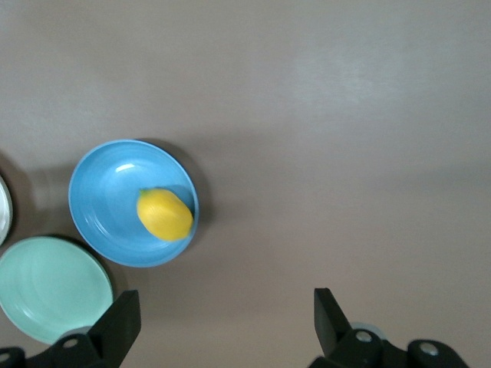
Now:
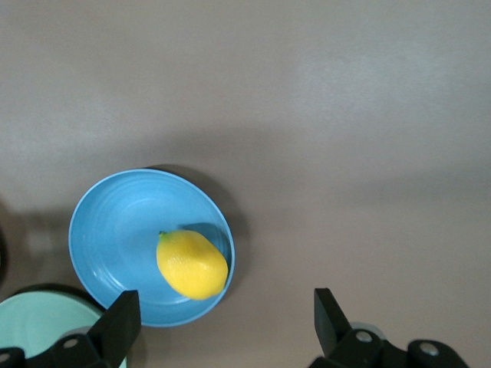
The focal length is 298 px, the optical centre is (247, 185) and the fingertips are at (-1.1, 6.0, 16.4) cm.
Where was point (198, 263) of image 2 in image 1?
[168, 213]
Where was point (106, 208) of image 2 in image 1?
[99, 171]
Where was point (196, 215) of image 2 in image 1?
[170, 178]
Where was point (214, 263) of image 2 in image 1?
[181, 213]
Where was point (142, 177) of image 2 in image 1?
[128, 147]
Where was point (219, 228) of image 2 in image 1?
[187, 189]
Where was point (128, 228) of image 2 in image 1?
[116, 187]
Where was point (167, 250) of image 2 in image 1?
[146, 202]
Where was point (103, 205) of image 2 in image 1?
[97, 168]
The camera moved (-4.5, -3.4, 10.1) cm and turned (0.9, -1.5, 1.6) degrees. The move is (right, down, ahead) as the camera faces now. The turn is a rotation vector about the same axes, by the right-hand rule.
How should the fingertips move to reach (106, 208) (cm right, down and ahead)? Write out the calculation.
Match in image 1: (99, 171)
Lens distortion: small
Without the rotation = (99, 171) rotated by (-0.9, 1.5, -1.6) degrees = (108, 180)
Parallax in y = 180 - 208 = -28 px
Pixels from centre = 180 - 185 = -5 px
Depth = (focal length · move down - pixels from centre · move ahead) / parallax = (298 · (-3.4) - (-5) · 10.1) / (-28) = (-1013.2 - (-50.5)) / (-28) = -962.7 / (-28) = 34.4 cm
Right of the camera ≈ -16.4 cm
Down from the camera ≈ 2.7 cm
From the fingertips = (right, down, depth) - fingertips = (-16.4, 2.7, 34.4) - (-1.1, 6.0, 16.4) = (-15.3, -3.3, 18.0) cm
If I closed now, would that point be between the fingertips? no
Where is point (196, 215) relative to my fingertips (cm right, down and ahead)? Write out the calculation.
Match in image 1: (170, 178)
Lens distortion: small
Without the rotation = (170, 178) rotated by (-0.9, 1.5, -1.6) degrees = (178, 185)
Parallax in y = 185 - 215 = -30 px
Pixels from centre = 185 - 185 = 0 px
Depth = (focal length · move down - pixels from centre · move ahead) / parallax = (298 · (-3.4) - 0 · 10.1) / (-30) = (-1013.2 - 0) / (-30) = -1013.2 / (-30) = 33.8 cm
Right of the camera = (x - centre x) · depth / focal length = (196 - 247) · 33.8 / 298 = -5.8 cm
Down from the camera = (y - centre y) · depth / focal length = (215 - 185) · 33.8 / 298 = 3.4 cm
From the fingertips = (right, down, depth) - fingertips = (-5.8, 3.4, 33.8) - (-1.1, 6.0, 16.4) = (-4.7, -2.6, 17.4) cm
If I closed now, would that point be between the fingertips? no
